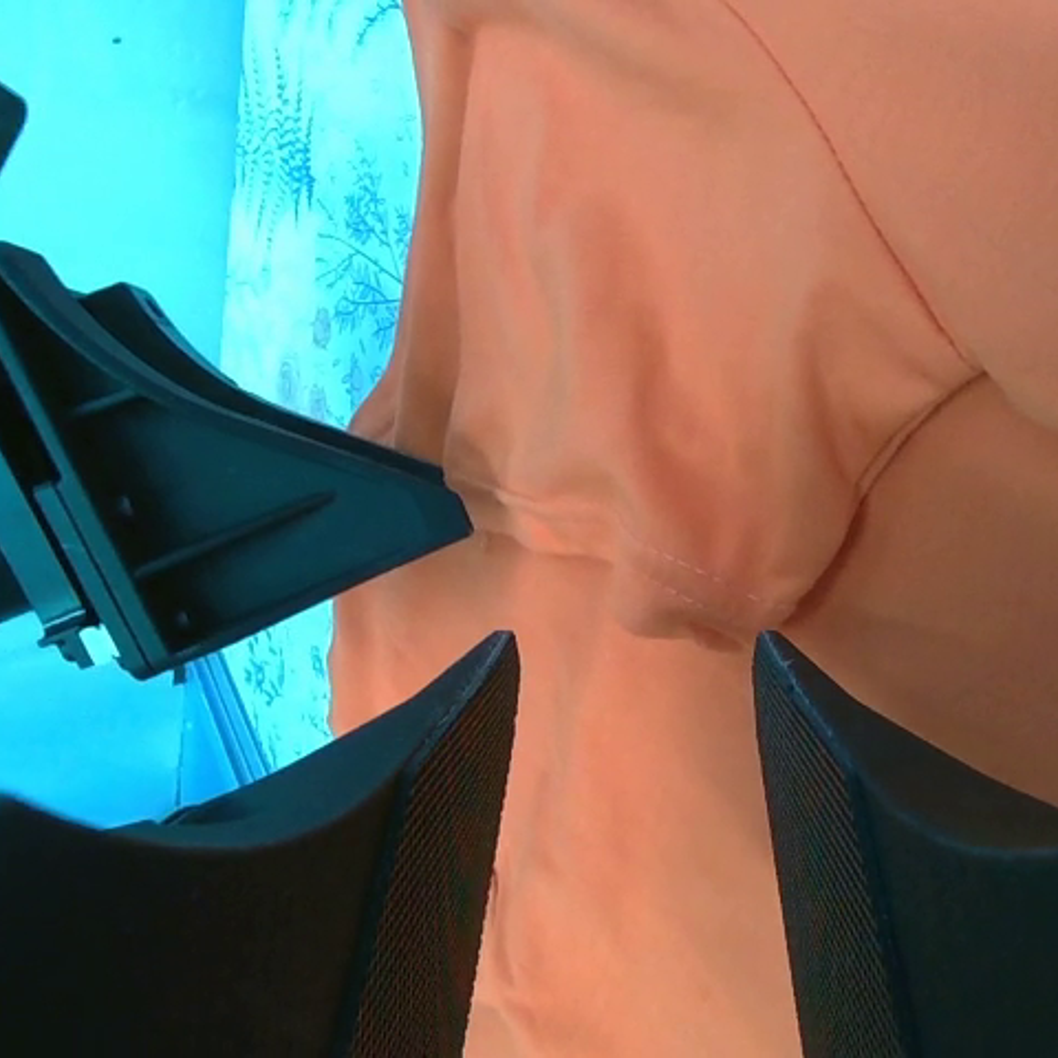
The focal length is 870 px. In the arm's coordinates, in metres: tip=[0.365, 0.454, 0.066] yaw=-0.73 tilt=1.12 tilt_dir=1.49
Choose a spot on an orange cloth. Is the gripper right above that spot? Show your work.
Orange cloth: pixel (898, 331)
Spot straight below the gripper: (739, 633)
Error right in the picture: about 0.032 m
Error up in the picture: about 0.053 m
Picture right, in the arm's axes = (cos(yaw), sin(yaw)) = (cos(-0.73), sin(-0.73)) = (0.745, -0.667)
Picture up, in the arm's axes = (-sin(yaw), cos(yaw)) = (0.667, 0.745)
Move = error right * picture right + error up * picture up = 0.032 * (0.745, -0.667) + 0.053 * (0.667, 0.745) = (0.059, 0.018) m
New position = tip + move = (0.365, 0.454) + (0.059, 0.018) = (0.424, 0.472) m
Length of the move = sqrt(0.059^2 + 0.018^2) = 0.062 m
Lined up (within 0.02 m)? 0.062 >= 0.02, so no
